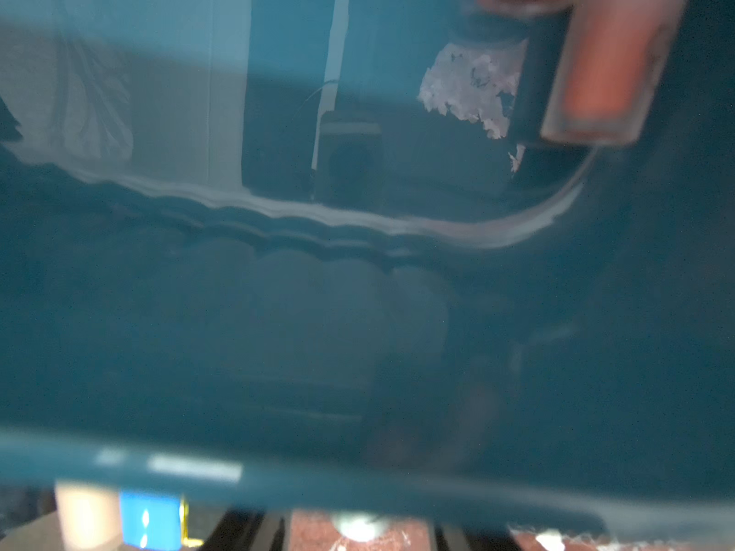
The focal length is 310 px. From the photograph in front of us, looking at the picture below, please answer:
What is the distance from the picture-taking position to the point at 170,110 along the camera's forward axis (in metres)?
0.07

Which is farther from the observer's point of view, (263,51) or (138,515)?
(138,515)

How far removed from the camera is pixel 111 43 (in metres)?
0.07

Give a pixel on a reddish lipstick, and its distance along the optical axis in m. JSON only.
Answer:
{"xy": [603, 71], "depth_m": 0.065}

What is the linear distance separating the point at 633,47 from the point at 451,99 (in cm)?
3.5

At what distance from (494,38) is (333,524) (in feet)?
0.52

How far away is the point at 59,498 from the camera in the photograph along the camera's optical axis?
0.303 ft

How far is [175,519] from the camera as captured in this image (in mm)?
93

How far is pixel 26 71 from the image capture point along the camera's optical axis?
2.77 inches

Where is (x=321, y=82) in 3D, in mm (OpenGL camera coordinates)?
(-11, 43, -74)

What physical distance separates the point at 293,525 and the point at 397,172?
5.16 inches

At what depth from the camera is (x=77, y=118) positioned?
7.4 centimetres

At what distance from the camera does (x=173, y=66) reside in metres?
0.07

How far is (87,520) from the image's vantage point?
0.09 meters

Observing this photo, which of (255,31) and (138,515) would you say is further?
(138,515)

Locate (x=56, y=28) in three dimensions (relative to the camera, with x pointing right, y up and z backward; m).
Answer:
(-0.071, 0.053, -0.068)

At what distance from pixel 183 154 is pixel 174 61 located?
0.063 feet
